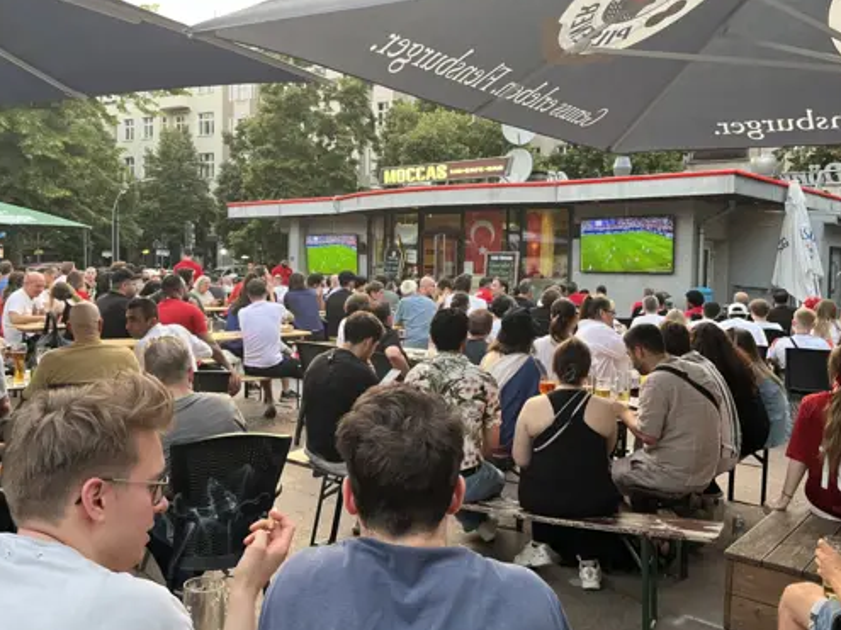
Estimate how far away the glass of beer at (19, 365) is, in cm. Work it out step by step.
Edge pixels: (17, 348), (17, 384)
True size ~ 29.7 cm
Apparent size = 384 - 348 = 36 px
Focal length ~ 810 px
Depth = focal length * true size / apparent size = 810 * 29.7 / 36 = 668.2 cm
